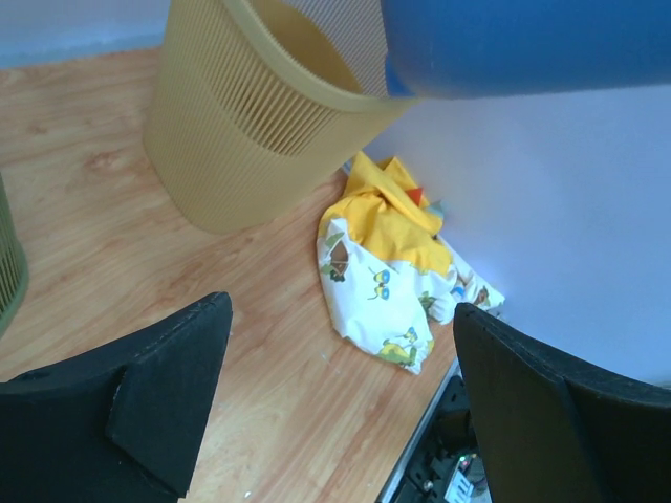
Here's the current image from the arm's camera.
Along the camera's viewing axis, point (x=386, y=393) is 60.3cm out.
Along the depth axis, point (x=427, y=341) lies beyond point (x=20, y=352) by 25.4cm.
Comparing how far point (x=438, y=276) and point (x=9, y=302) are from the camera, the nearer is point (x=9, y=302).
